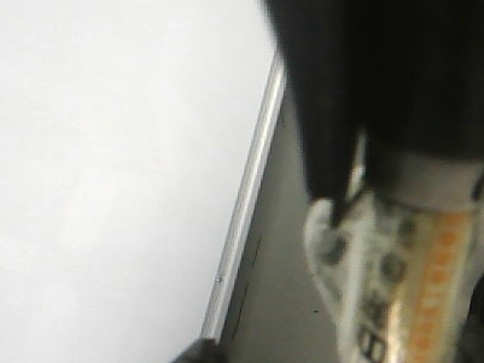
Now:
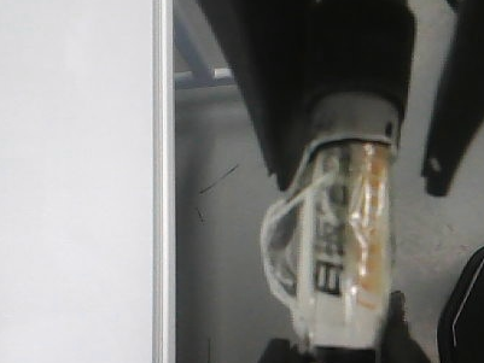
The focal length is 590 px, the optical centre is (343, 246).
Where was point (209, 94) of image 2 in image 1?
hidden
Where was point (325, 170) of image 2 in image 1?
moved
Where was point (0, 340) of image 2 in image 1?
[133, 112]
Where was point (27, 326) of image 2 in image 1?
[155, 109]
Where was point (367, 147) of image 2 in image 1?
moved
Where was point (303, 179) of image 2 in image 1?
moved
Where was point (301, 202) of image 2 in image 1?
moved
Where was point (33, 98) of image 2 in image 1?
out of view
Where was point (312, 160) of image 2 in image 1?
moved
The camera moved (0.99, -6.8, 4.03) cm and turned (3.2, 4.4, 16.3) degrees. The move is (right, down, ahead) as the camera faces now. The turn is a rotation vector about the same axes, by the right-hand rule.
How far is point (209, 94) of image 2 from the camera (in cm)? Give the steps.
Match in image 1: hidden, so can't triangulate
Depth ≈ 114.7 cm
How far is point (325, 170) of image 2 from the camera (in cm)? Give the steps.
Match in image 1: it moved, so can't triangulate
Depth ≈ 11.9 cm
